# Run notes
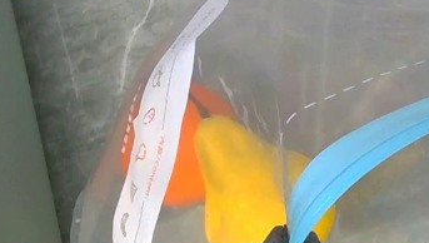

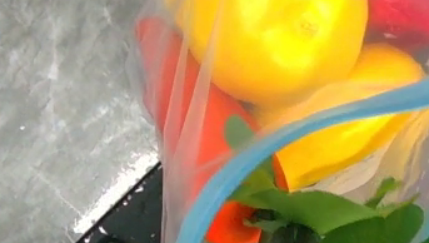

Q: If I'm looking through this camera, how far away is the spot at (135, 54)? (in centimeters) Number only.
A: 39.6
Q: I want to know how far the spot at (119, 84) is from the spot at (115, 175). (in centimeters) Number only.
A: 6.6
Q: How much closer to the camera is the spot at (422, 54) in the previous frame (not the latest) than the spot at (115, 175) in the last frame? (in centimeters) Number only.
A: 8.4
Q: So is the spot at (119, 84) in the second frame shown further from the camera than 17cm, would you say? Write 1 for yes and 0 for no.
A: 1
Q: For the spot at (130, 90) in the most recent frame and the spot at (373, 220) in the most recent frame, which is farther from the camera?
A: spot at (130, 90) in the most recent frame
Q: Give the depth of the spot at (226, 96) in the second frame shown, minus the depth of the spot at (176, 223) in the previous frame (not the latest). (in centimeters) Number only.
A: -16.7
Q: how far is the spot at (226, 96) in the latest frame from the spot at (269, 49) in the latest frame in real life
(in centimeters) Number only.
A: 2.6
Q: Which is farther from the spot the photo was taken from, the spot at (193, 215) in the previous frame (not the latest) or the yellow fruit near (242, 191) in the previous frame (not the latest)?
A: spot at (193, 215) in the previous frame (not the latest)
